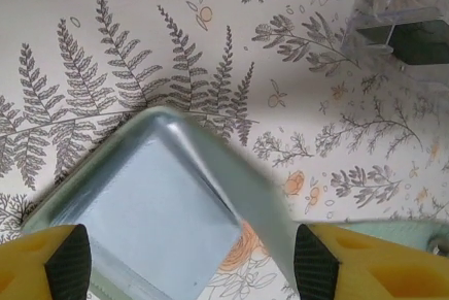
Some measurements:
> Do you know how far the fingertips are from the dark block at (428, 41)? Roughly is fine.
10 in.
